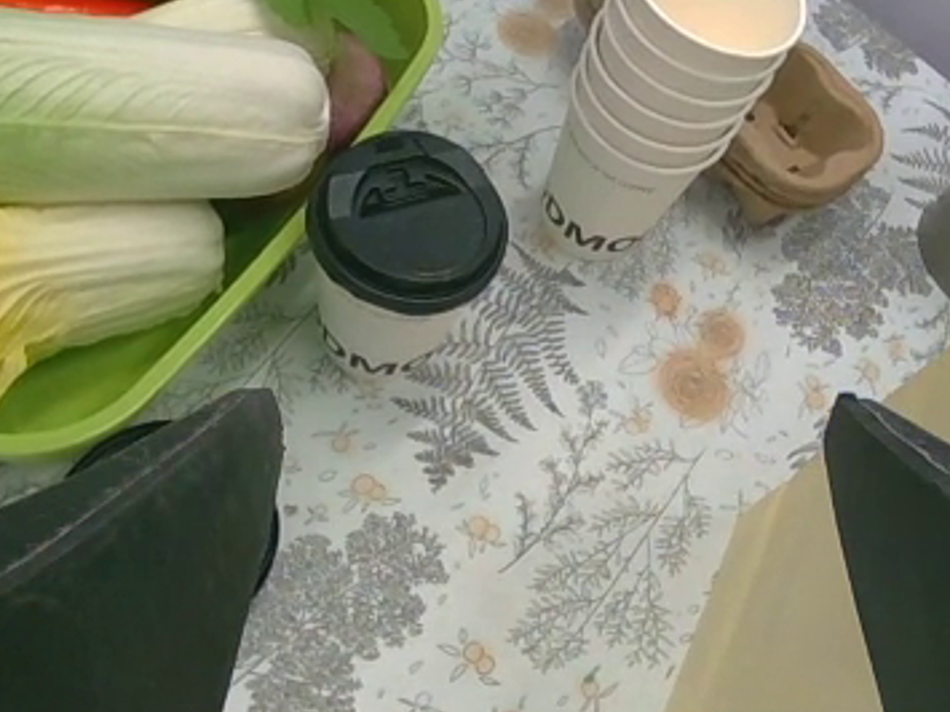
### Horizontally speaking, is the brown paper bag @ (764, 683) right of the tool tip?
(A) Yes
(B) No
A

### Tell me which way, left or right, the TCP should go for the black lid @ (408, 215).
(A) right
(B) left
B

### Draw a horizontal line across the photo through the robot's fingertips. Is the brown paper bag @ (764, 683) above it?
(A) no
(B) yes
A

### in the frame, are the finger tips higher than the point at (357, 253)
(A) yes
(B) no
B

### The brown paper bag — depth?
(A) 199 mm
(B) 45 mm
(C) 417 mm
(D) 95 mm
C

